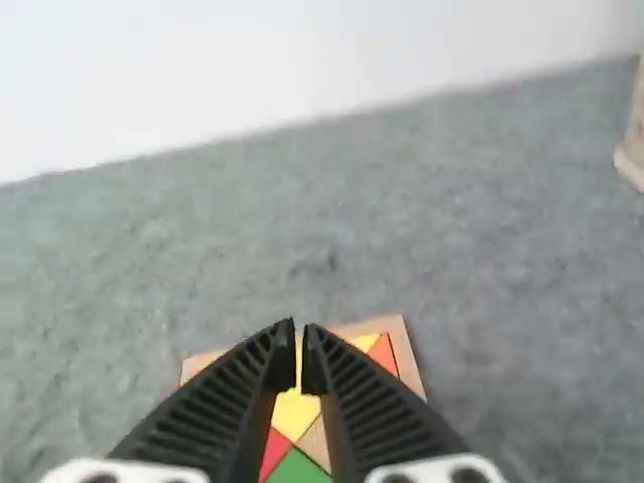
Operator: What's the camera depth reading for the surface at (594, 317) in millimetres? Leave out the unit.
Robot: 221
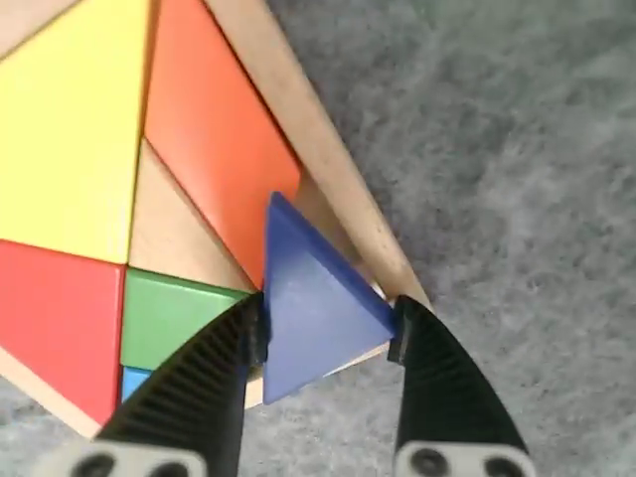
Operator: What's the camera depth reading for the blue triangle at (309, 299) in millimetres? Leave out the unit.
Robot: 109
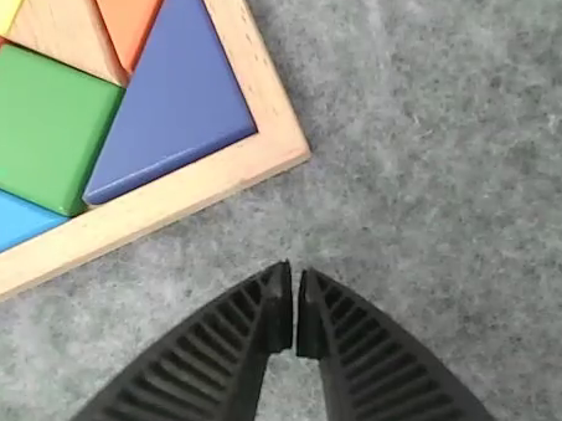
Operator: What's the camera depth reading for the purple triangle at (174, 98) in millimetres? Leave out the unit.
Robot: 140
